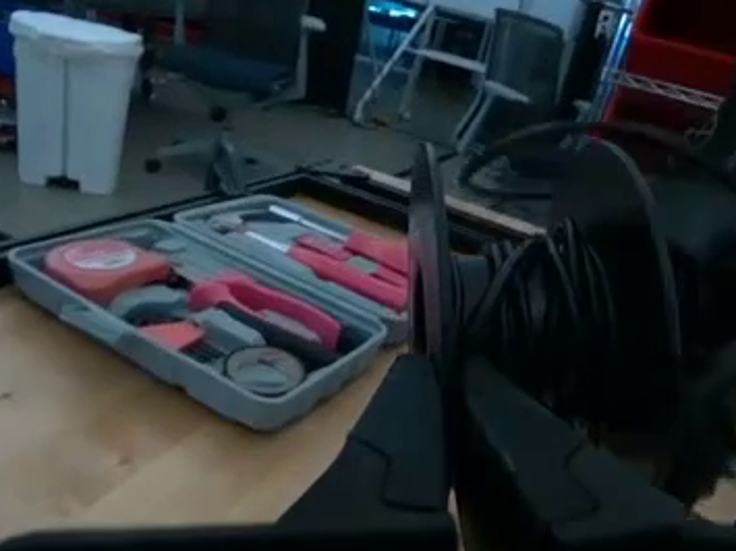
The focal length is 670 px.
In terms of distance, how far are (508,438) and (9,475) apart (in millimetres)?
263

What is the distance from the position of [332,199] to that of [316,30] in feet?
8.763

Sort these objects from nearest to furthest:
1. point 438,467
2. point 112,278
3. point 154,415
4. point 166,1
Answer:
1. point 438,467
2. point 154,415
3. point 112,278
4. point 166,1

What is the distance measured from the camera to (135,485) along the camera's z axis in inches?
11.19

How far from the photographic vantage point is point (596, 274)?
0.128 m

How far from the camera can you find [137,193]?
2.686 metres

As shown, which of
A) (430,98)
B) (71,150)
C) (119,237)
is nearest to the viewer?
(119,237)

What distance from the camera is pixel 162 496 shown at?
0.283m

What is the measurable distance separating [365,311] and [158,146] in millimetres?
3033

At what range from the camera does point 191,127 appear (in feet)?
11.605

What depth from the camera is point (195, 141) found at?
331.2 cm

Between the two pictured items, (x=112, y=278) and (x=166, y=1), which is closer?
(x=112, y=278)

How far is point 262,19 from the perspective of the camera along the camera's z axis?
3107 millimetres

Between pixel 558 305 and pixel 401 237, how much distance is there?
1.704ft

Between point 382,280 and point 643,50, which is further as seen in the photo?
point 643,50

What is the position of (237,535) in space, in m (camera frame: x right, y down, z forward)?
(-0.007, 0.014, 0.036)

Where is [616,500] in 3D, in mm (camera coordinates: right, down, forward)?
(23, 21, 61)

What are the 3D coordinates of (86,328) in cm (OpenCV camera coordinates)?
(-13.8, 2.6, 33.3)

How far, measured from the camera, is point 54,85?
2.421 meters

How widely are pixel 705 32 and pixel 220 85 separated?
6.542ft

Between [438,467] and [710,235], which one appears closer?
[438,467]

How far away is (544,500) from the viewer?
6.3cm

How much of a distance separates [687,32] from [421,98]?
3087 mm
